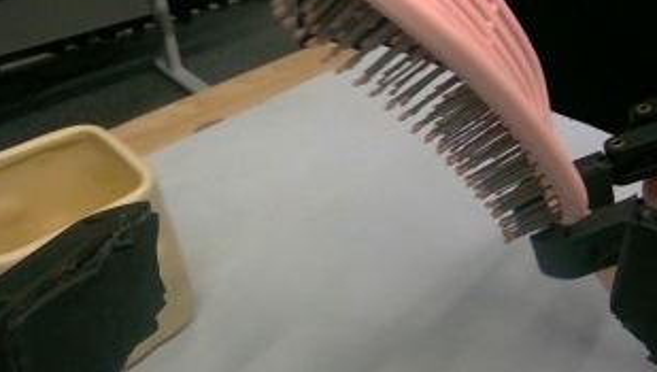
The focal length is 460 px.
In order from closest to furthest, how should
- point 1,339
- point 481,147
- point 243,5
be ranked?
point 1,339
point 481,147
point 243,5

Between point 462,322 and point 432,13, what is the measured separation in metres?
0.23

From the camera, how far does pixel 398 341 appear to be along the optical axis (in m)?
0.28

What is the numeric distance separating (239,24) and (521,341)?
2176 millimetres

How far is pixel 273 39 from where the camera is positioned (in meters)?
2.08

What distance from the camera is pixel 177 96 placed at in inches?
67.90

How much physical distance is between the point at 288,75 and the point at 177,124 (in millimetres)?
153

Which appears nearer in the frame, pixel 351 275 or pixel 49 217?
pixel 49 217

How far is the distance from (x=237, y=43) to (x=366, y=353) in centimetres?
196.0

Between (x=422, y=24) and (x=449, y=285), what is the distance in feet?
0.78

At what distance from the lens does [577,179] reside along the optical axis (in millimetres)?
138

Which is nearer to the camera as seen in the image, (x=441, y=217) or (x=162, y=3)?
(x=441, y=217)

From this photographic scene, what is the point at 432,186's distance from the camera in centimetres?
38.8

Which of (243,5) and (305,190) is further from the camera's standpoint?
(243,5)

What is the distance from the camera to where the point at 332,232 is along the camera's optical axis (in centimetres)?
34.7

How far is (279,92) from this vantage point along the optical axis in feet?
1.79

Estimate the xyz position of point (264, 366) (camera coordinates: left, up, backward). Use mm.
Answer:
(37, -105, -265)

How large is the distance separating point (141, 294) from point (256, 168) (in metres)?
0.33

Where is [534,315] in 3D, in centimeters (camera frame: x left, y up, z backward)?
(-13.3, -8.4, -29.0)

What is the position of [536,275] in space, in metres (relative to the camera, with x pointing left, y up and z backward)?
(-0.146, -0.062, -0.315)

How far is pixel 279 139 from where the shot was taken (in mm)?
441

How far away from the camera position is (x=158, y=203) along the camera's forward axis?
22.8cm

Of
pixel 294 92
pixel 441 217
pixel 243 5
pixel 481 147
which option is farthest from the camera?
pixel 243 5
